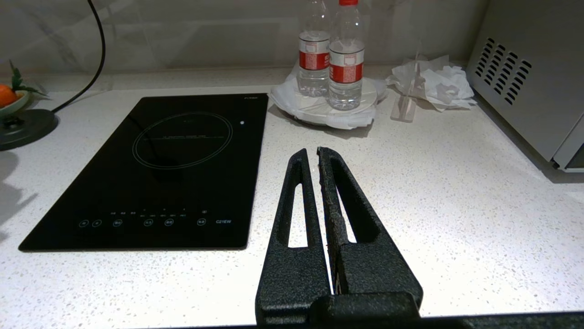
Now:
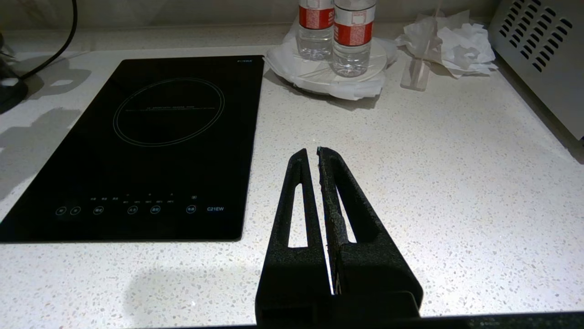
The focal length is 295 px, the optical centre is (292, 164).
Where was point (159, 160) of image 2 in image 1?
[173, 180]
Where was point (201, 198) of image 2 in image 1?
[211, 212]
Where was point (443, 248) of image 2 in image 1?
[430, 255]
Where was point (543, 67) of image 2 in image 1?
[513, 101]
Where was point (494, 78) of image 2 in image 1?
[474, 111]
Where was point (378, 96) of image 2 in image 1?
[369, 126]
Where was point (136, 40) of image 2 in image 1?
[155, 80]
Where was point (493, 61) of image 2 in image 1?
[472, 97]
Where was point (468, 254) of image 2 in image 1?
[453, 260]
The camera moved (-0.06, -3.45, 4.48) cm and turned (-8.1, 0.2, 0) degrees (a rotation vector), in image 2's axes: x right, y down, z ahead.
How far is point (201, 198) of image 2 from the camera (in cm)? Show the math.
In image 1: (211, 212)
Lens distortion: small
Corrected for the turn = (211, 212) rotated by (8.1, -0.2, 0) degrees = (211, 170)
Shift in y = 170 - 198 = -28 px
Pixels from centre = 170 - 164 = 6 px
Depth = (focal length * move down - pixels from centre * move ahead) / shift = (295 * (-3.45) - 6 * 4.48) / (-28) = (-1017.75 - 26.88) / (-28) = -1044.63 / (-28) = 37.3 cm
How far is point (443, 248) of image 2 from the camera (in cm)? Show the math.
In image 1: (430, 255)
Lens distortion: small
Corrected for the turn = (430, 255) rotated by (8.1, -0.2, 0) degrees = (424, 211)
Shift in y = 211 - 248 = -37 px
Pixels from centre = 211 - 164 = 47 px
Depth = (focal length * move down - pixels from centre * move ahead) / shift = (295 * (-3.45) - 47 * 4.48) / (-37) = (-1017.75 - 210.56) / (-37) = -1228.31 / (-37) = 33.2 cm
